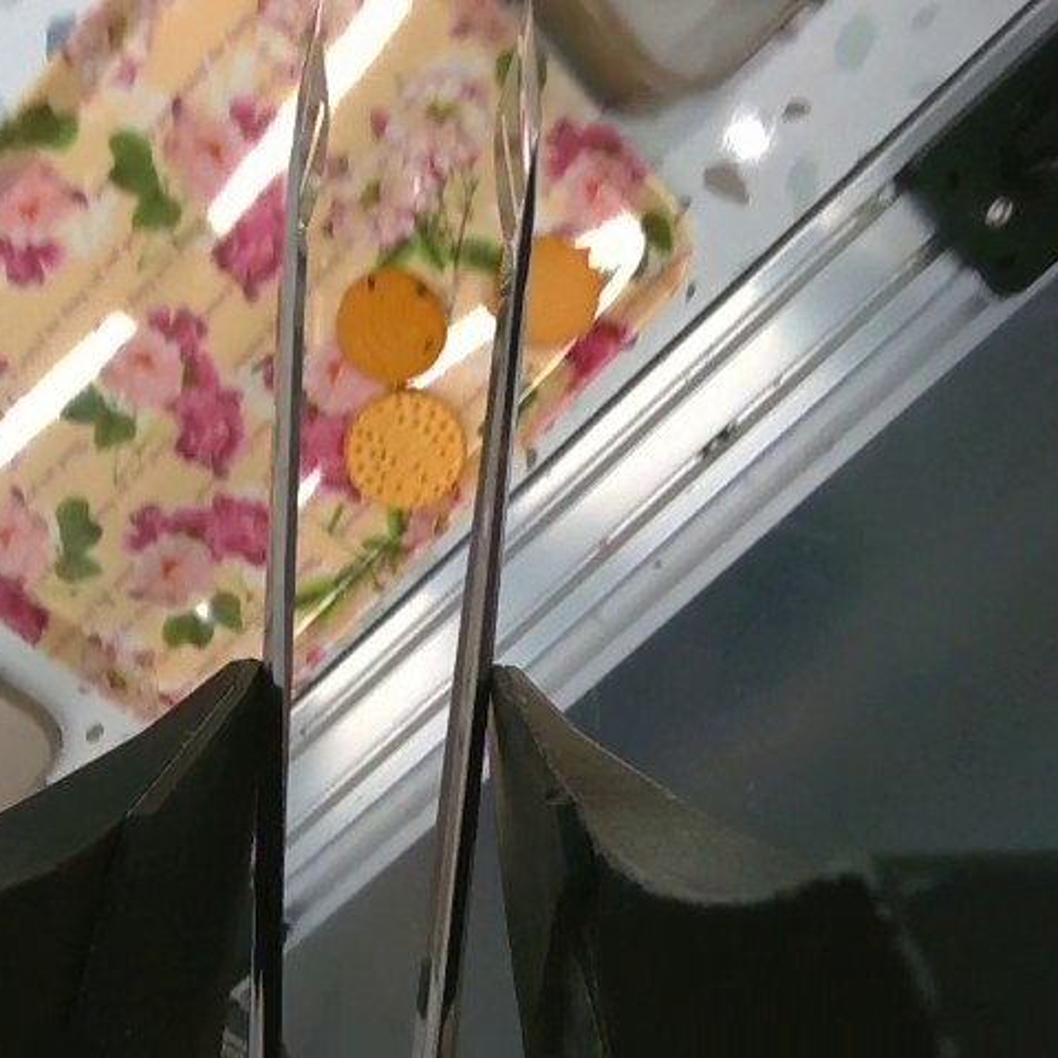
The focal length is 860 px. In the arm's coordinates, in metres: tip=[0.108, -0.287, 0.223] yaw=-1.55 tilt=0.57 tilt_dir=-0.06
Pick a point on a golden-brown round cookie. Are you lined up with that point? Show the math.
Golden-brown round cookie: pixel (404, 446)
Going straight down, the gripper lands at: (367, 464)
Error right in the picture ≈ 0.015 m
Error up in the picture ≈ 0.007 m
Picture right, in the arm's axes = (cos(yaw), sin(yaw)) = (cos(-1.55), sin(-1.55)) = (0.021, -1.000)
Picture up, in the arm's axes = (-sin(yaw), cos(yaw)) = (1.000, 0.021)
Move = error right * picture right + error up * picture up = 0.015 * (0.021, -1.000) + 0.007 * (1.000, 0.021) = (0.007, -0.015) m
Goal = tip + move = (0.108, -0.287) + (0.007, -0.015) = (0.115, -0.302) m
Length of the move = sqrt(0.007^2 + (-0.015)^2) = 0.017 m
Lined up (within 0.02 m)? 0.017 < 0.02, so yes
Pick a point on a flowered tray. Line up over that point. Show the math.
Flowered tray: pixel (42, 406)
Going straight down, the gripper lands at: (367, 464)
Error right in the picture ≈ -0.125 m
Error up in the picture ≈ 0.022 m
Picture right, in the arm's axes = (cos(yaw), sin(yaw)) = (cos(-1.55), sin(-1.55)) = (0.021, -1.000)
Picture up, in the arm's axes = (-sin(yaw), cos(yaw)) = (1.000, 0.021)
Move = error right * picture right + error up * picture up = -0.125 * (0.021, -1.000) + 0.022 * (1.000, 0.021) = (0.019, 0.125) m
Goal = tip + move = (0.108, -0.287) + (0.019, 0.125) = (0.127, -0.162) m
Length of the move = sqrt(0.019^2 + 0.125^2) = 0.126 m
Lined up already (within 0.02 m)? 0.126 >= 0.02, so no
